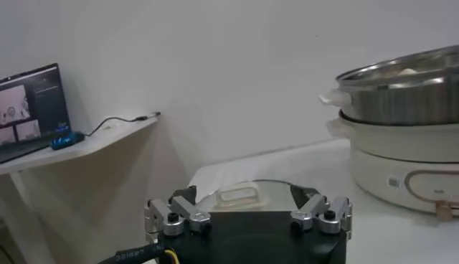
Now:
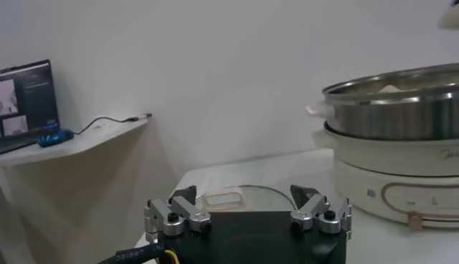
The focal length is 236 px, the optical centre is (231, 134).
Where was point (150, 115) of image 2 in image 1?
[159, 114]
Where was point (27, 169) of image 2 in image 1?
[42, 172]
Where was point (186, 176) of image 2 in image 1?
[198, 173]
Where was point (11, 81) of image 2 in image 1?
[21, 87]
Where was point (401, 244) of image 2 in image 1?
[429, 235]
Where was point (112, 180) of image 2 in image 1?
[125, 180]
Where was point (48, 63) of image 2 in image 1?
[56, 67]
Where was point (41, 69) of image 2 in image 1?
[49, 73]
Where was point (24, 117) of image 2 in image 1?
[36, 121]
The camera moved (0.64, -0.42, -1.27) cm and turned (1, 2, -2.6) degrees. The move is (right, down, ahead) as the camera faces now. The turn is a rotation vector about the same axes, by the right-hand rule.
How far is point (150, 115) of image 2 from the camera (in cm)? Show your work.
Match in image 1: (159, 114)
Lens distortion: small
Without the rotation = (159, 114) rotated by (-1, -2, 2.6) degrees = (151, 114)
Parallax in x = 151 - 150 = 1 px, too small to triangulate
Depth by eye ≈ 81.3 cm
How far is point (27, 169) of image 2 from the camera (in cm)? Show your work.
Match in image 1: (42, 172)
Lens distortion: small
Without the rotation = (42, 172) rotated by (-1, -2, 2.6) degrees = (26, 168)
Parallax in x = 26 - 27 = -1 px, too small to triangulate
Depth by eye ≈ 91.6 cm
